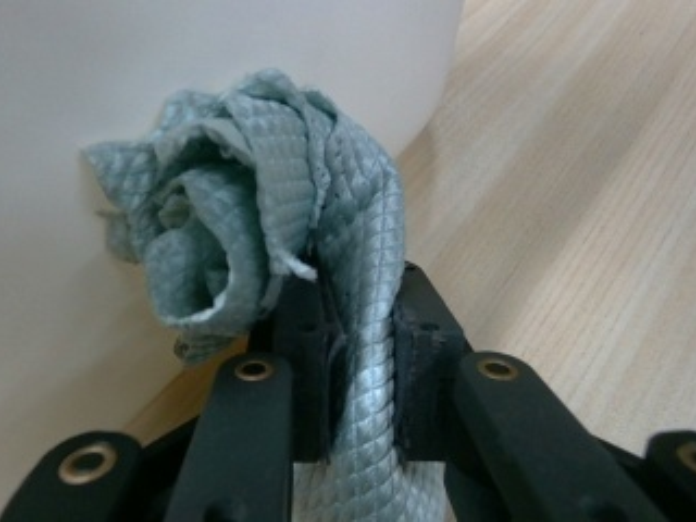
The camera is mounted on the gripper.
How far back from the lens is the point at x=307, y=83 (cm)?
9 cm

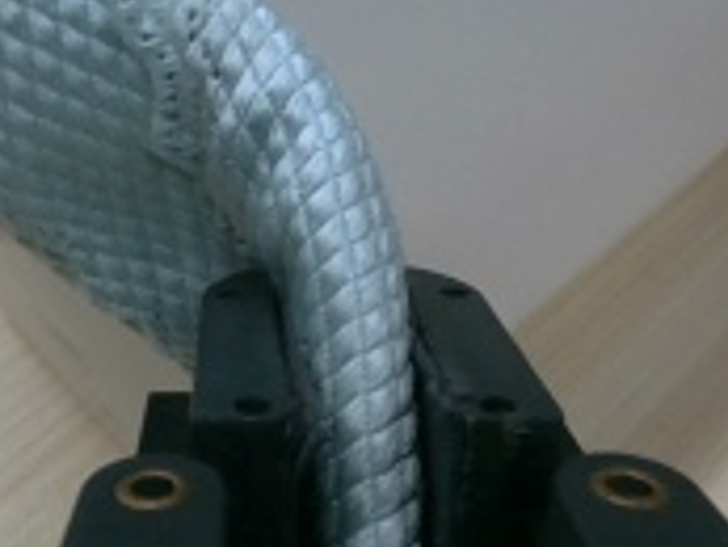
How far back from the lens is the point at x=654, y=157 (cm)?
26 cm

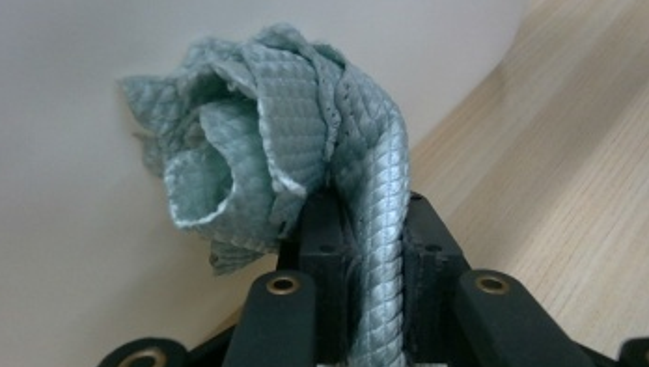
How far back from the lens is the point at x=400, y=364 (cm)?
7 cm

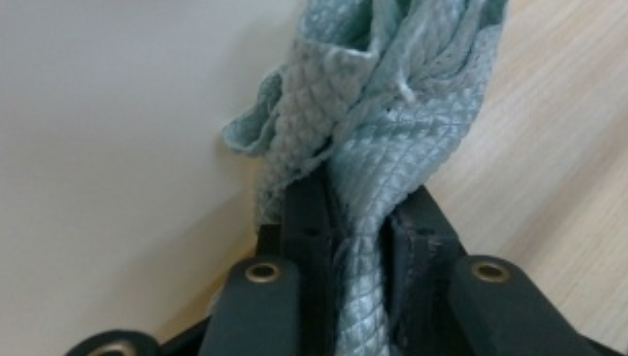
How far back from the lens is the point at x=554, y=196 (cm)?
13 cm

